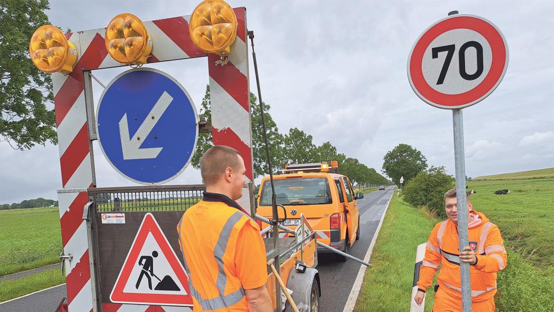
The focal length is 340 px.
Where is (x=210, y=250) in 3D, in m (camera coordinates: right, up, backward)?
(-0.33, -0.47, -1.67)

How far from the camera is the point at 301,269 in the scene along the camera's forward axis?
3.38m

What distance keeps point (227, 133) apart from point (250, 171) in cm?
29

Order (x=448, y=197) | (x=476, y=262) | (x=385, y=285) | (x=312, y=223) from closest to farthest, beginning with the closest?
(x=476, y=262) → (x=448, y=197) → (x=385, y=285) → (x=312, y=223)

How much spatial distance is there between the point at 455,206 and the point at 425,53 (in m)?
1.50

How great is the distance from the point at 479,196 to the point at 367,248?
34140 millimetres

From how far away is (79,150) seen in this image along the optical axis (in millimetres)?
2348

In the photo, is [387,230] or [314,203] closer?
[314,203]

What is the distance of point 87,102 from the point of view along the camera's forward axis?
2.35 m

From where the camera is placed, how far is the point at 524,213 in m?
18.4

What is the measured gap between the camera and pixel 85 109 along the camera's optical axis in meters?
2.34

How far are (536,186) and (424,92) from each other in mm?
53053

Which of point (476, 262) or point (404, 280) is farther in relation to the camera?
point (404, 280)

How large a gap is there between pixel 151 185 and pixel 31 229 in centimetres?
3694

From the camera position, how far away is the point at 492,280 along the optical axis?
2.82m

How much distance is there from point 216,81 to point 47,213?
7481 cm

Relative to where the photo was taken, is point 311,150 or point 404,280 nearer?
point 404,280

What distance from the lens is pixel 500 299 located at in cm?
421

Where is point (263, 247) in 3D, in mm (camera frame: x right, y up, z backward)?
(-70, -465, -1708)

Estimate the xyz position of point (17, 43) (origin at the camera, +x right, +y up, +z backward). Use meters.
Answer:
(-5.29, 2.30, -6.85)

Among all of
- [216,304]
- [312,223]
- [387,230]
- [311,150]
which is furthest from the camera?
[311,150]

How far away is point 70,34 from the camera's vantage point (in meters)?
2.37

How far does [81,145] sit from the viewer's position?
2346 millimetres
